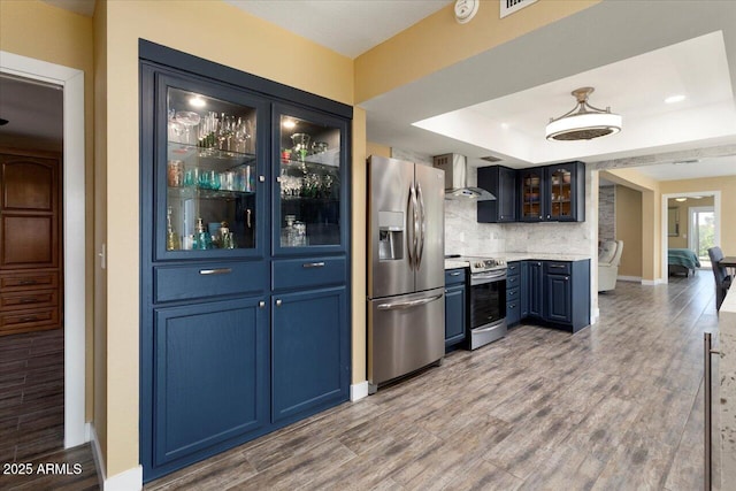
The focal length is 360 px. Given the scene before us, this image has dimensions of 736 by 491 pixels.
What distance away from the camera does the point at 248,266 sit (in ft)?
7.02

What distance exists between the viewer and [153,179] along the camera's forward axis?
5.94ft

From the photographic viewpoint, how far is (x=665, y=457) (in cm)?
201

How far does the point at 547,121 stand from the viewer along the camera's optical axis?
420 centimetres

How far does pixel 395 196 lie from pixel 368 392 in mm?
1576

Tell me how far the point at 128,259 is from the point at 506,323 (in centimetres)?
399

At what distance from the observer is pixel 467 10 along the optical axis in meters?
1.93

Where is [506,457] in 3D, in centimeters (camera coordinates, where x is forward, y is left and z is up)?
(203, -78, -119)

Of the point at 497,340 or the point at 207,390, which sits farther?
the point at 497,340

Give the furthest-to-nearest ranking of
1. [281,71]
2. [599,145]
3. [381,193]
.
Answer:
[599,145]
[381,193]
[281,71]

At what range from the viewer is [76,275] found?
2135 millimetres

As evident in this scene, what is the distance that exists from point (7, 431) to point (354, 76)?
10.9 ft

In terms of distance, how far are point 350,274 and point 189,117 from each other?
1.44 meters

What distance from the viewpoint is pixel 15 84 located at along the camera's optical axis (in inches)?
121

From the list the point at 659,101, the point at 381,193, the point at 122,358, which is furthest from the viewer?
the point at 659,101

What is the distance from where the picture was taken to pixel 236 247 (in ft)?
7.04

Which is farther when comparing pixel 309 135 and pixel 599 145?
pixel 599 145

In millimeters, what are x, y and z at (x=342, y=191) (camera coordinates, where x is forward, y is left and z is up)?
(2648, 189, 395)

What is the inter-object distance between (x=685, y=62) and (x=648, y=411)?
261cm

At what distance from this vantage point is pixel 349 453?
2.07 m

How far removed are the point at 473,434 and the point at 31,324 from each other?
5511mm

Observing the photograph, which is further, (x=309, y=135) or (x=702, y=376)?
(x=702, y=376)

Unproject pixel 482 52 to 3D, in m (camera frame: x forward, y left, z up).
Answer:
(1.91, -0.60, 1.02)
